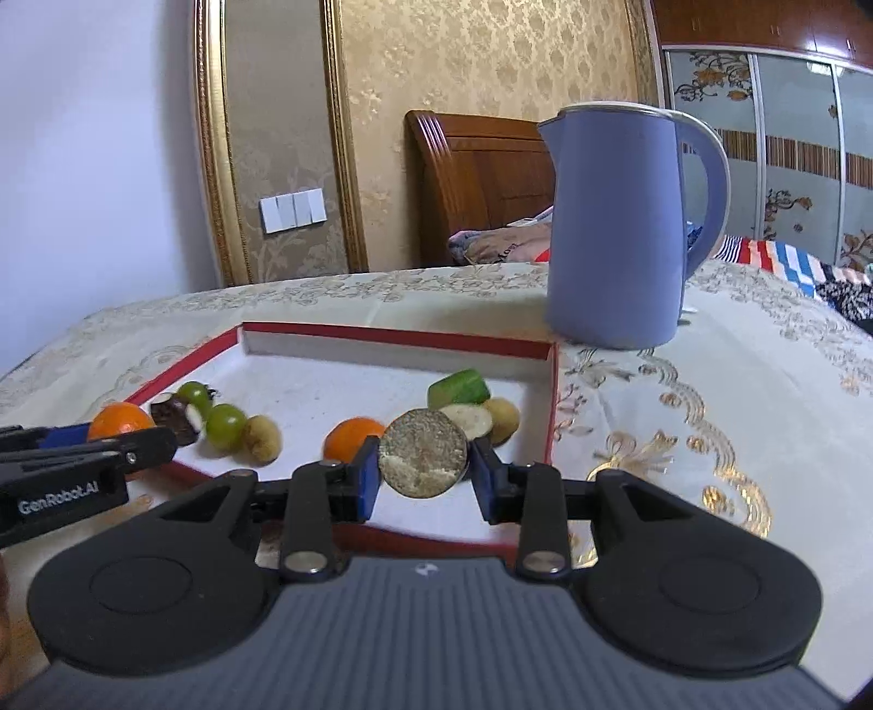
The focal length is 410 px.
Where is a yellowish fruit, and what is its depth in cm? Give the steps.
Pixel: (502, 418)
Edges: (499, 397), (508, 440)
Span in the image = √((508 - 499)² + (440 - 397)²) = 44 px
Real span ≈ 2.8 cm
Distance from the camera = focal length · real span / span in the image = 410 · 2.8 / 44 = 26.1 cm
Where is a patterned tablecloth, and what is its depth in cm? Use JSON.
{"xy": [710, 394], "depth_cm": 26.8}
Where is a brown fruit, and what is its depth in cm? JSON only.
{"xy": [262, 438], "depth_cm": 24.4}
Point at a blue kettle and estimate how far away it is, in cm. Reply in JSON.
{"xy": [617, 230], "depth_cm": 32.7}
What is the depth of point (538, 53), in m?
1.426
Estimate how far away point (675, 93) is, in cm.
247.1
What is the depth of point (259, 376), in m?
0.363
